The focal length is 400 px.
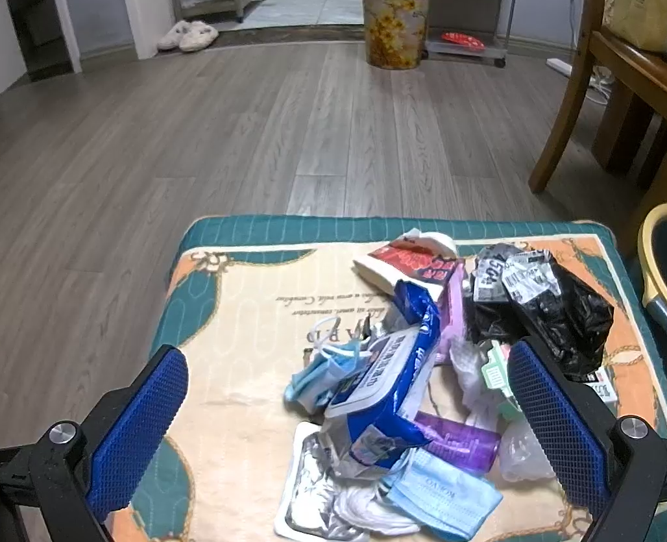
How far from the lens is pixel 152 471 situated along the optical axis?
27.7 centimetres

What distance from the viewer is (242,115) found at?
3.511ft

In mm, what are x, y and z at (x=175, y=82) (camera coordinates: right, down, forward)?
(-596, -685, 1277)

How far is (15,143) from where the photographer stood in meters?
1.120

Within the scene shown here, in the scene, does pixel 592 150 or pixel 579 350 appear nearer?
pixel 579 350

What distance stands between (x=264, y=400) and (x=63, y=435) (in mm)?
267

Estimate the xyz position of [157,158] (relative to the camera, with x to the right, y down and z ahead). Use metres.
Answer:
(-0.471, -0.288, 0.955)

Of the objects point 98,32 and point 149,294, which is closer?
point 149,294

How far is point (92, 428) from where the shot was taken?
0.073 meters

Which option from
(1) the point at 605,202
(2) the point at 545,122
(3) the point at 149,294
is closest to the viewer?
(3) the point at 149,294

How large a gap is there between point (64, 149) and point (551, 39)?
6.350 ft

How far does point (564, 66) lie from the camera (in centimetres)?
125.9

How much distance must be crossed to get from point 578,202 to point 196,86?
4.063 feet

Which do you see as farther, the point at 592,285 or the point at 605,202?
the point at 605,202

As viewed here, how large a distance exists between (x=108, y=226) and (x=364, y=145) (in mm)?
645

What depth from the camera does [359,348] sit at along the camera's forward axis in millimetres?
268

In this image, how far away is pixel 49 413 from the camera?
0.525 metres

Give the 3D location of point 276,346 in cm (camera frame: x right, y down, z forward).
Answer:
(-5.2, 6.9, 35.6)

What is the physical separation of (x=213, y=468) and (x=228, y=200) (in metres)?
0.649

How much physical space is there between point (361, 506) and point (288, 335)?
0.170 m

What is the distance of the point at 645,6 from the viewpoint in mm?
358

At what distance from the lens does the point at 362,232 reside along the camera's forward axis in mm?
435

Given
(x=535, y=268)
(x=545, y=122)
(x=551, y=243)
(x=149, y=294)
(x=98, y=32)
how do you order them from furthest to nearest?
(x=98, y=32) > (x=545, y=122) > (x=149, y=294) > (x=551, y=243) > (x=535, y=268)
